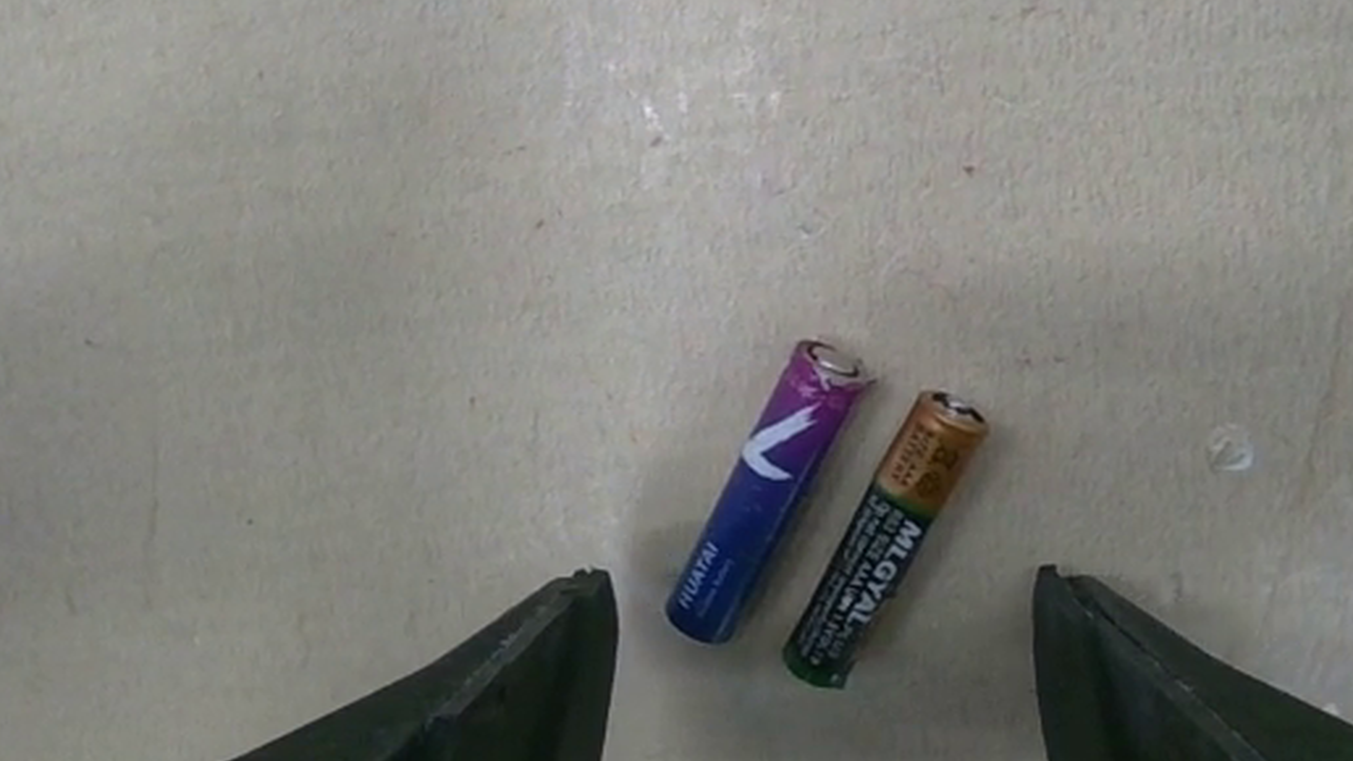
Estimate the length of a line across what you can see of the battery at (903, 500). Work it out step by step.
Real span ≈ 4.3 cm
Endpoints: (802, 679), (960, 400)
Span in pixels = sqrt((960 - 802)^2 + (679 - 400)^2) = 321 px
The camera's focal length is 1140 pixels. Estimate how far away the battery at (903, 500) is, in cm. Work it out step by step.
Distance from the camera = focal length * real span / span in pixels = 1140 * 4.3 / 321 = 15.3 cm
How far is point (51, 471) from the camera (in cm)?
17.6
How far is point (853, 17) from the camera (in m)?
0.14
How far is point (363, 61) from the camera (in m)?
0.15
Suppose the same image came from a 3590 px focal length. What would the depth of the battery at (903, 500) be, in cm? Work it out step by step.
Distance from the camera = focal length * real span / span in pixels = 3590 * 4.3 / 321 = 48.1 cm
